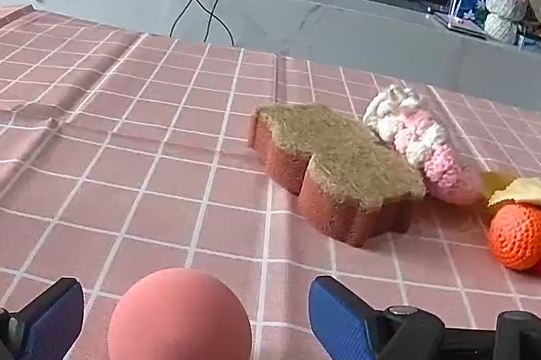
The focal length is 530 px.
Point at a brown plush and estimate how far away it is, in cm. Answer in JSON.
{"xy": [355, 189], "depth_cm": 28.5}
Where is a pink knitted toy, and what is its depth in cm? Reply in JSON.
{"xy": [398, 116], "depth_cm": 33.4}
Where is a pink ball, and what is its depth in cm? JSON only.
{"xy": [179, 332], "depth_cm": 16.9}
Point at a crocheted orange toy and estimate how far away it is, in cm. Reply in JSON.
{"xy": [518, 227], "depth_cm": 27.2}
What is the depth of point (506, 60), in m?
1.430
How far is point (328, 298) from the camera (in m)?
0.119
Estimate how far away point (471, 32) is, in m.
1.462
